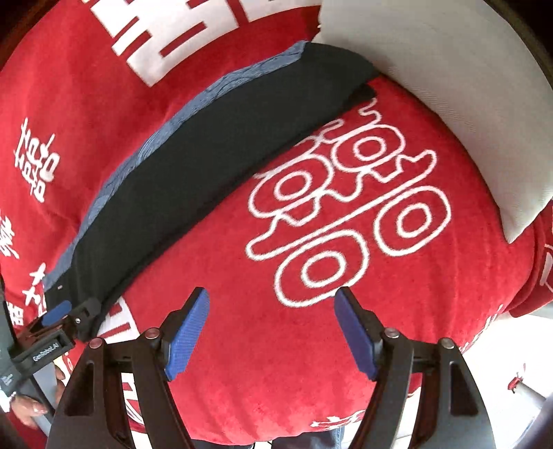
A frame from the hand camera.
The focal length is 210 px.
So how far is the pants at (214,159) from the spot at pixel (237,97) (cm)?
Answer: 9.8 cm
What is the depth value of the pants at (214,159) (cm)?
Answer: 20.3 cm
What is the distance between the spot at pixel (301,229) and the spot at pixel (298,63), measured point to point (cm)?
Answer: 23.0 cm
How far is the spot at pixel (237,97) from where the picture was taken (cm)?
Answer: 22.3 cm
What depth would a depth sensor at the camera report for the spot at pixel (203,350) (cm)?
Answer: 17.4 cm
